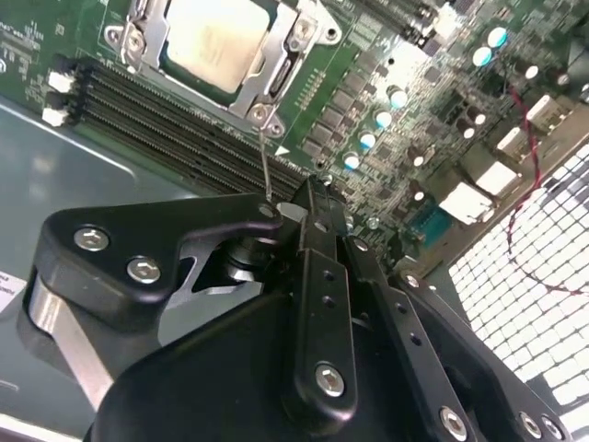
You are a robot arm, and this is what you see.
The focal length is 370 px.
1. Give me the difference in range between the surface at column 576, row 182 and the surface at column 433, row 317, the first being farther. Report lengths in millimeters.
50 mm.
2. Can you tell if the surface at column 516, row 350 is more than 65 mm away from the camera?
Yes.
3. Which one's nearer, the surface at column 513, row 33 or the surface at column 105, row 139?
The surface at column 513, row 33.
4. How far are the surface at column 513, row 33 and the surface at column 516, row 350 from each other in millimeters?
142 mm.
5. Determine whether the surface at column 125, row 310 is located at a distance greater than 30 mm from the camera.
Yes.
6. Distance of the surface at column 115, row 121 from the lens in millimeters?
205 mm.
